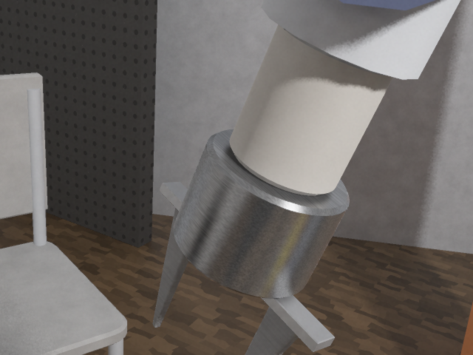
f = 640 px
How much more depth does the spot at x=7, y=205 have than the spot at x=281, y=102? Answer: 1.124 meters
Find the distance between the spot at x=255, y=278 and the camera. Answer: 0.288 meters
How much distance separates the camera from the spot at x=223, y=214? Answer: 0.281 meters
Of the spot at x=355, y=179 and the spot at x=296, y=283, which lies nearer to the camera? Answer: the spot at x=296, y=283
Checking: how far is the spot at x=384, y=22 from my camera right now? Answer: 0.236 meters
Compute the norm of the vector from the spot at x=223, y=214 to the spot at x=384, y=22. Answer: 0.105 meters
